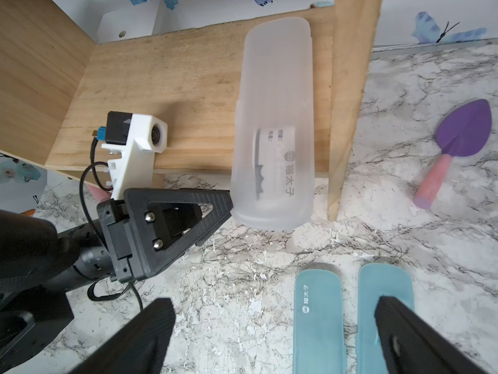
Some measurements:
If I'm the end effector, what's the offset to the teal case at <319, 355> from my fingertips in cm? No need to be exact.
=> Right by 8 centimeters / down by 27 centimeters / forward by 13 centimeters.
